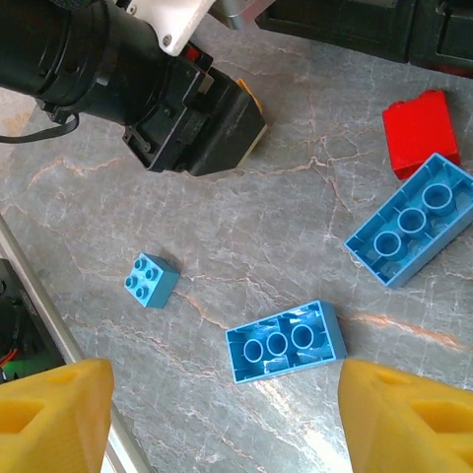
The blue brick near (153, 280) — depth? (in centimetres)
Its depth is about 29.1 cm.
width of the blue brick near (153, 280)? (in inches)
Somewhere near 1.4 in.
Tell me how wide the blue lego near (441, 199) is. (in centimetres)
About 3.4 cm.
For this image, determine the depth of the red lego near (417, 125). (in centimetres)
The depth is 20.4 cm.
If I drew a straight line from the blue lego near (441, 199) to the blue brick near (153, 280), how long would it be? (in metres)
Around 0.198 m.
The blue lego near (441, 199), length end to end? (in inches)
Around 2.5 in long.
